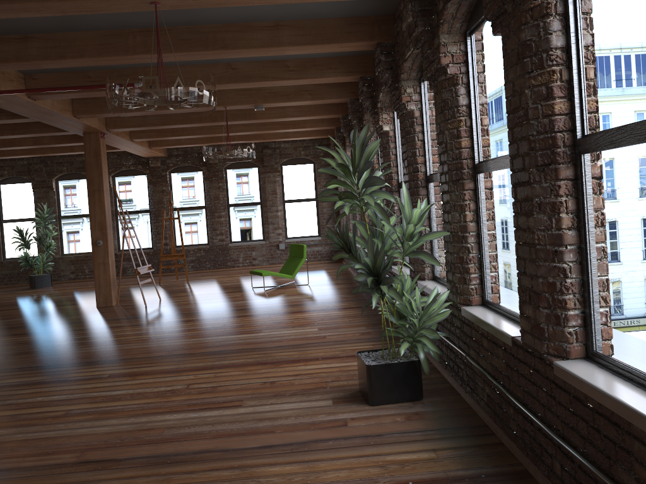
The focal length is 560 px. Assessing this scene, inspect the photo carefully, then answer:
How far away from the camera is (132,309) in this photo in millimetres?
9365

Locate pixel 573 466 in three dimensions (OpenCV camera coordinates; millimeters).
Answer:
(1137, 1134, 2534)

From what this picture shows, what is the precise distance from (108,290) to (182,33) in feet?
19.2

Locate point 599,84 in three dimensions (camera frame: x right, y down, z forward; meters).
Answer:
(1.22, -0.58, 2.46)

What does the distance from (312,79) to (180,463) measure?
4969 mm

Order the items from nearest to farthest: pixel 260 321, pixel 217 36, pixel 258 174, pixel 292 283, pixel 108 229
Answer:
pixel 217 36 → pixel 260 321 → pixel 108 229 → pixel 292 283 → pixel 258 174

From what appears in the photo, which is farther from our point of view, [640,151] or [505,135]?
[505,135]

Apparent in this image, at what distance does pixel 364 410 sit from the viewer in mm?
4060

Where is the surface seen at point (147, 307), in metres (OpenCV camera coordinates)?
(-2.96, 1.55, 9.45)

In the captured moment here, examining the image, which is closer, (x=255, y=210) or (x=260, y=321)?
(x=260, y=321)

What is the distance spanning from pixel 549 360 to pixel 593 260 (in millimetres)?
542

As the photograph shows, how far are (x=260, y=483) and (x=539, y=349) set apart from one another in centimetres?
167

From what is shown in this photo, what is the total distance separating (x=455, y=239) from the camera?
4220mm

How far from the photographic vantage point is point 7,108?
7.36m

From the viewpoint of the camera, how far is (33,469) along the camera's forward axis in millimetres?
3462

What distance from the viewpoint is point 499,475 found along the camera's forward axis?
298cm

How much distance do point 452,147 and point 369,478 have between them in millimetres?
2354

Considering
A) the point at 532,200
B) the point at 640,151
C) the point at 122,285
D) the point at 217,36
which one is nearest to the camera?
the point at 640,151

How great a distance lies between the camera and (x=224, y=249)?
14769 millimetres

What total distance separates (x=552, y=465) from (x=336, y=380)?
89.4 inches

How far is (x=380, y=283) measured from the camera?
13.5 ft

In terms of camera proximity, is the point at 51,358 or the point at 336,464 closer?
the point at 336,464

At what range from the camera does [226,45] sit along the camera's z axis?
557 cm
